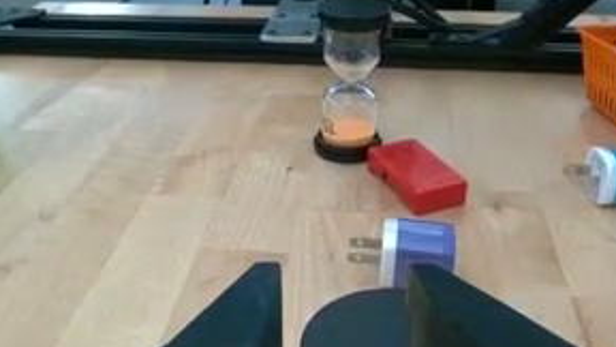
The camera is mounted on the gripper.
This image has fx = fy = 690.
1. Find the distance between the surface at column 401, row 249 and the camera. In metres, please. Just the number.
0.327
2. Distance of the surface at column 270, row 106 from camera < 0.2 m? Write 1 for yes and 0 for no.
0
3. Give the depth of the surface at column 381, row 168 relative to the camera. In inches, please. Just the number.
16.9
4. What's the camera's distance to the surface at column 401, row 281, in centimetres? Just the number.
33.2
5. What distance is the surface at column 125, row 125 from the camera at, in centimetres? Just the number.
50.7
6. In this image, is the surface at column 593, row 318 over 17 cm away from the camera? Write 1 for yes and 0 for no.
1
